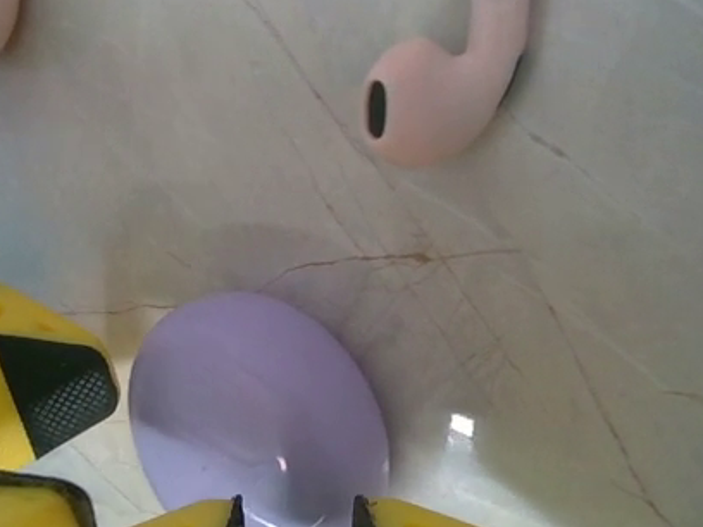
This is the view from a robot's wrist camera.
How far does the camera sit from the point at (581, 450)? (Unit: mm)
Answer: 91 mm.
If you measured from the camera, would the point at (2, 117) or the point at (576, 190) be closer?
Answer: The point at (576, 190).
Given the point at (681, 74) and the point at (416, 491), return the one closer to the camera.
Answer: The point at (681, 74).
